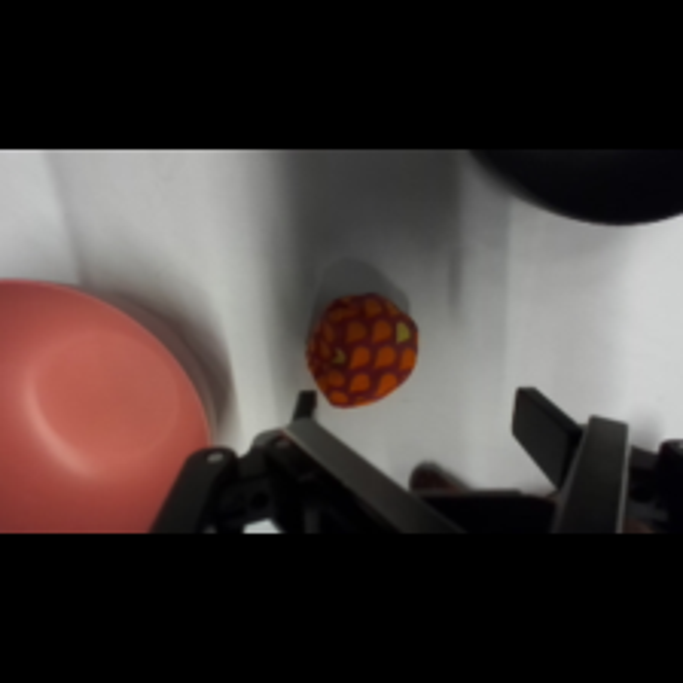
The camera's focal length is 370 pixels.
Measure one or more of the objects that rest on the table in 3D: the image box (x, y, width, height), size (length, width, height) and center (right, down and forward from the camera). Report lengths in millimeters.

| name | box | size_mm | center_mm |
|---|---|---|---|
| orange patterned ball | [308, 296, 110, 113] | [62, 56, 48] | [10, 2, 223] |

